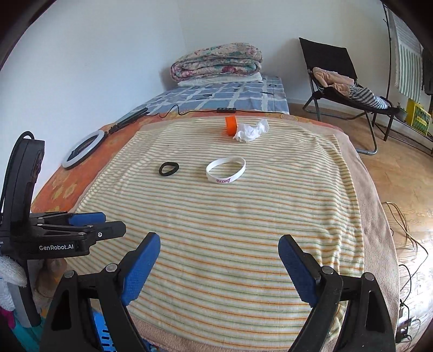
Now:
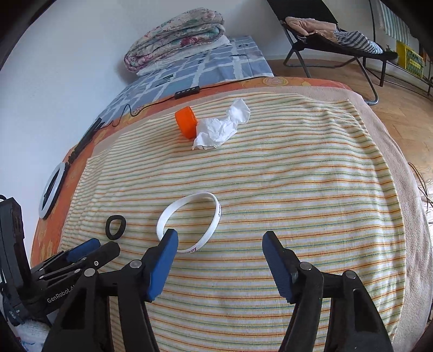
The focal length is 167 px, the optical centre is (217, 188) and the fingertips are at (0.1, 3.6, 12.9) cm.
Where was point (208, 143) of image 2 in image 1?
[243, 137]
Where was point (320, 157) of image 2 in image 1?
[304, 157]
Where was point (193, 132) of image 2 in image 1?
[234, 130]
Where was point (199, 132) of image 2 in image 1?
[239, 130]
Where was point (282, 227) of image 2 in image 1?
[277, 180]
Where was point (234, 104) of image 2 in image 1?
[261, 121]
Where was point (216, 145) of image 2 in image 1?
[247, 140]
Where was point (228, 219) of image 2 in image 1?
[249, 171]
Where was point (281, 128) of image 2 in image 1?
[284, 140]
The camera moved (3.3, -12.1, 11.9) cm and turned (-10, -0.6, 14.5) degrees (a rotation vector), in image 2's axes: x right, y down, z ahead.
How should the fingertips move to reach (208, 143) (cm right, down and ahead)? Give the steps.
In image 1: (243, 137)
Lens distortion: small
Corrected for the turn = (243, 137) rotated by (10, 0.6, -14.5) degrees = (228, 97)
Disparity in y = 97 - 143 = -46 px
Pixels from centre = 97 - 188 = -91 px
Depth = (focal length * move down - pixels from centre * move ahead) / disparity = (167 * (-12.1) - (-91) * 11.9) / (-46) = (-2020.7 - (-1082.9)) / (-46) = -937.8 / (-46) = 20.4 cm
Right of the camera: about -1.1 cm
Down from the camera: about -5.7 cm
Offset = (right, down, depth) - fingertips = (-1.1, -5.7, 20.4) - (0.1, 3.6, 12.9) = (-1.2, -9.3, 7.5) cm
Would closing now pinch that exact spot? no
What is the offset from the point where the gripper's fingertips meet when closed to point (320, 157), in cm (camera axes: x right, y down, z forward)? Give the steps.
In image 1: (304, 157)
Lens distortion: too large to triangulate
Estimated depth: about 16.3 cm
Right of the camera: about 11.8 cm
Down from the camera: about -3.5 cm
Offset = (right, down, depth) - fingertips = (11.8, -3.5, 16.3) - (0.1, 3.6, 12.9) = (11.7, -7.1, 3.4) cm
Would closing now pinch that exact spot? no
